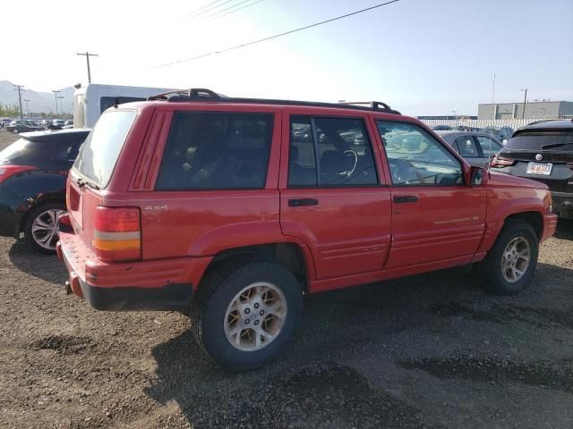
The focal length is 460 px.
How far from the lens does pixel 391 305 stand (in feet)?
15.0

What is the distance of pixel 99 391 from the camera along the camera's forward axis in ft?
10.0

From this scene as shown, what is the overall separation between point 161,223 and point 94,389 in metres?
1.23

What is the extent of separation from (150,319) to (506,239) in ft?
11.8

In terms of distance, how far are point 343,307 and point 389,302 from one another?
0.50 meters

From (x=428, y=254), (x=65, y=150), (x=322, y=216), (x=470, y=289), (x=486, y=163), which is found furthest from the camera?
(x=486, y=163)

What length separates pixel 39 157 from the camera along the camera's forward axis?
5.94 metres

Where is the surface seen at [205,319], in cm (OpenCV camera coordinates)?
(-54, 70, 309)

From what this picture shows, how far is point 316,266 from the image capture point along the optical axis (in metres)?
3.50

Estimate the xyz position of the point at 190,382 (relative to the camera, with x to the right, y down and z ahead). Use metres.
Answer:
(-0.66, 1.15, 3.17)

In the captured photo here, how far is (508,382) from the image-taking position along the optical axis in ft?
10.6

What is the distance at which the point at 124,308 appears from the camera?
2.92 metres

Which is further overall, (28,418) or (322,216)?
(322,216)

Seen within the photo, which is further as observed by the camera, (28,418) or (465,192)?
(465,192)

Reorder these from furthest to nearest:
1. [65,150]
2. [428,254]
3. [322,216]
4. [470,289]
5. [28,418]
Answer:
1. [65,150]
2. [470,289]
3. [428,254]
4. [322,216]
5. [28,418]

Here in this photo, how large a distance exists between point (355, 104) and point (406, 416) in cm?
263

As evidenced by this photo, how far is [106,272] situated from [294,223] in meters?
1.26

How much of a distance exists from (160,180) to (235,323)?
1.15m

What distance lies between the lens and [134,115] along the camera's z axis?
3.04 metres

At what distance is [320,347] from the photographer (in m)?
3.70

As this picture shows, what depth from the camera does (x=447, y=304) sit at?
183 inches

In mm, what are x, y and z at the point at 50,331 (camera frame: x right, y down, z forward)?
(-1969, 975, 3873)

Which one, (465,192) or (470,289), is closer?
(465,192)
